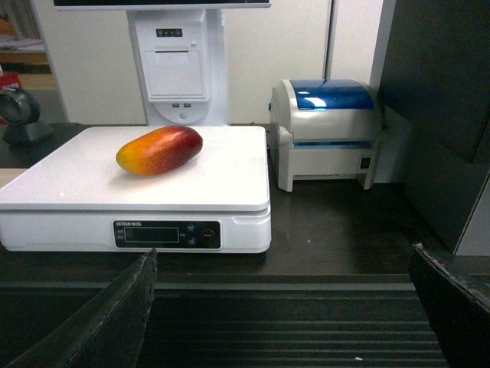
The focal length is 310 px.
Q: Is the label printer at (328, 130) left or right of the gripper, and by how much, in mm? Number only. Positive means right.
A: 109
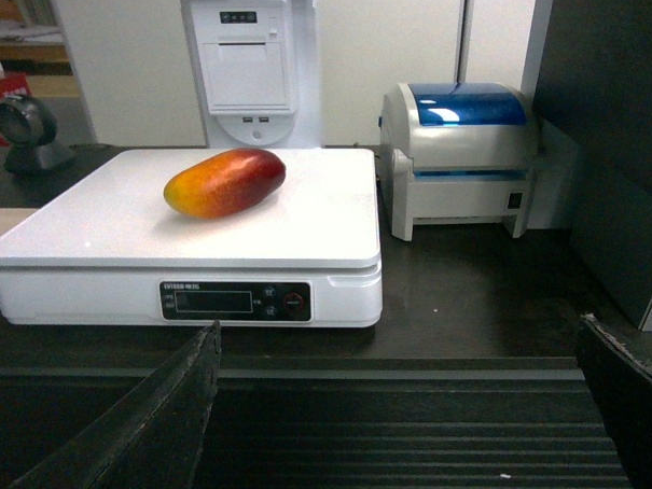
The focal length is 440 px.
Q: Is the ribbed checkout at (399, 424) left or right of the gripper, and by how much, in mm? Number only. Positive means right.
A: 31
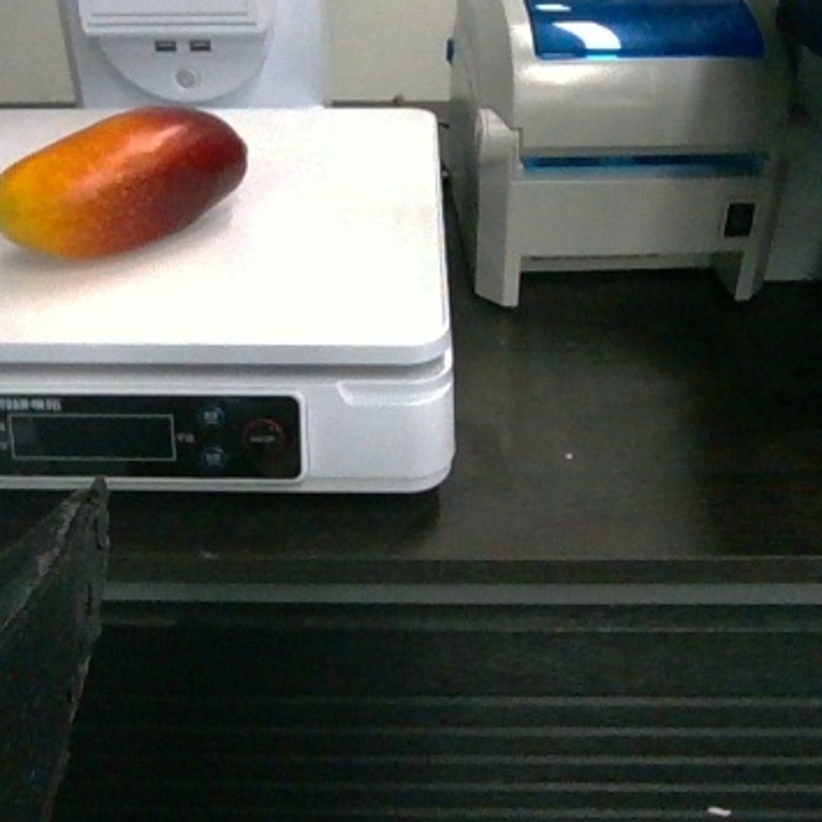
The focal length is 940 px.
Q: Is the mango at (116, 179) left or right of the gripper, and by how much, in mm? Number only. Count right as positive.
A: -133
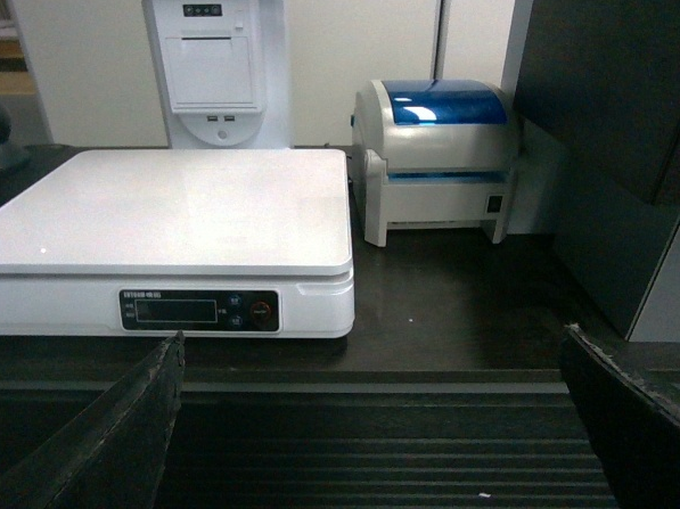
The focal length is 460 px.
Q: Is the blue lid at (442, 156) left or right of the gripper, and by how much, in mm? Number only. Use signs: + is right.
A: 111
